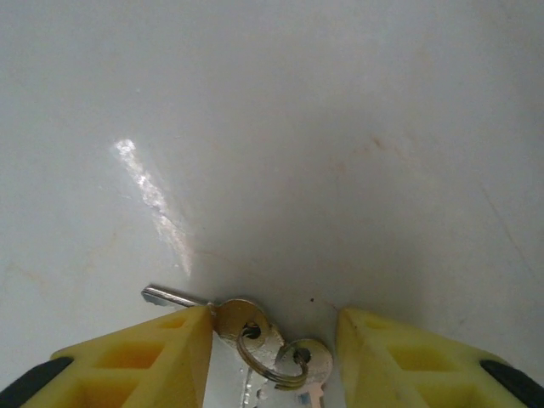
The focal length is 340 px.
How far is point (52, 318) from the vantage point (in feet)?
0.351

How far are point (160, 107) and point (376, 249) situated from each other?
2.71 inches

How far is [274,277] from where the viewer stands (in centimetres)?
9.3

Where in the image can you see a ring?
(263,341)

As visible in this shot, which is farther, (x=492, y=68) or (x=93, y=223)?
(x=93, y=223)

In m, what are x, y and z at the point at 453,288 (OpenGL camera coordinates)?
(0.047, -0.022, -0.085)

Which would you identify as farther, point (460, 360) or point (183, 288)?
point (183, 288)

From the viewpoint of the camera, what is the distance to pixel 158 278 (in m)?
0.099

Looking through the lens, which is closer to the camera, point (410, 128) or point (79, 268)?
point (410, 128)

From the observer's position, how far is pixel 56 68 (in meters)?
0.093

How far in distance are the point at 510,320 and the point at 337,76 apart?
7.6 centimetres

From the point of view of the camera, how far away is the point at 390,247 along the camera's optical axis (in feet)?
0.283

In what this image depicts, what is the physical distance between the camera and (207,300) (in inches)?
3.82

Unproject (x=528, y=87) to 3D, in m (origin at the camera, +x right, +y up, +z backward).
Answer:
(0.059, 0.027, -0.075)

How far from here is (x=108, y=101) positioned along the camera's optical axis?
0.302ft

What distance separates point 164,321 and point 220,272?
0.020 m

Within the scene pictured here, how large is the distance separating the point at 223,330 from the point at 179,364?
0.032 metres

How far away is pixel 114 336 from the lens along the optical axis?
7.3cm
